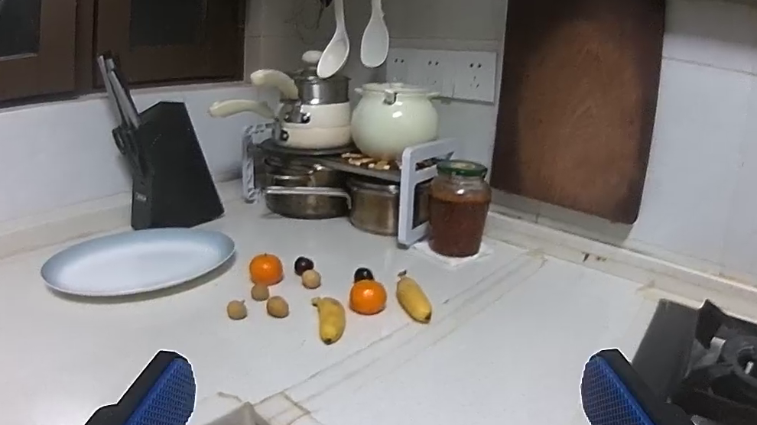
Q1. Is it a mistake to try to cover the wooden cutting board at [581, 53] with a cloth cut exactly to the outline of the jar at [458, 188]?
[A] yes [B] no
A1. A

Q2. Would recording the width of the wooden cutting board at [581, 53] in place of the width of the jar overestimate or underestimate the true width of the jar?
[A] overestimate [B] underestimate
A2. A

Q3. To wedge a folded napkin into the gap between the black knife block at [173, 184] and the jar, which side of the black knife block at [173, 184] should it go against, from the camera's view: right or left?
[A] left [B] right
A3. B

Q4. If the jar and the black knife block at [173, 184] got mixed up and traded places, where would the jar sit relative to the black knife block at [173, 184] afterward, right or left?
[A] right [B] left
A4. B

